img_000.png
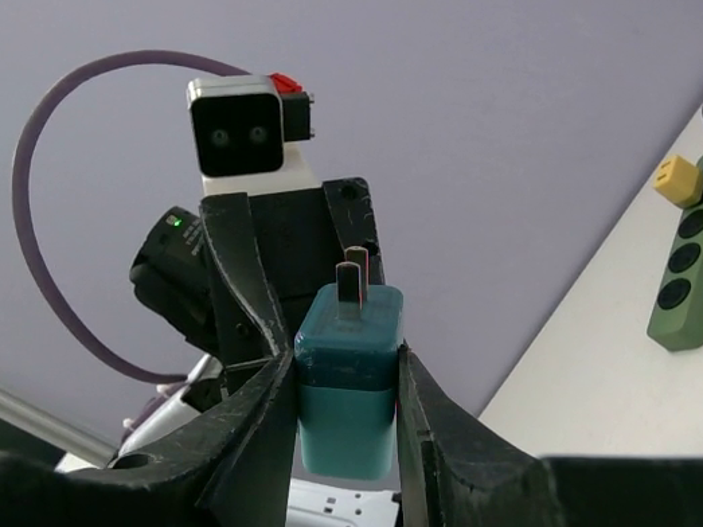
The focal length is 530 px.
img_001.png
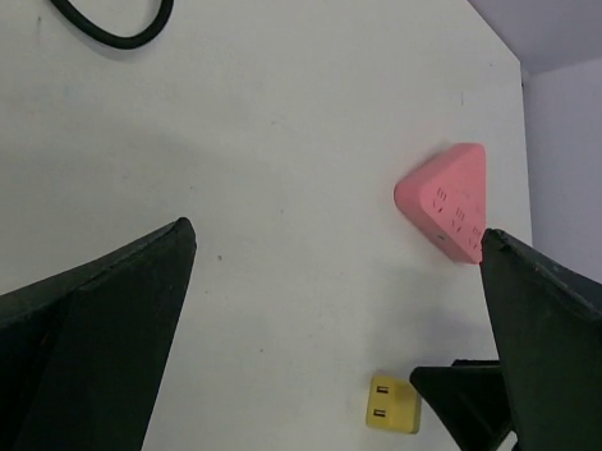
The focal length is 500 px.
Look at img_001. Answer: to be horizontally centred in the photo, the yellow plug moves left.
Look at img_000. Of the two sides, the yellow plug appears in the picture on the right.
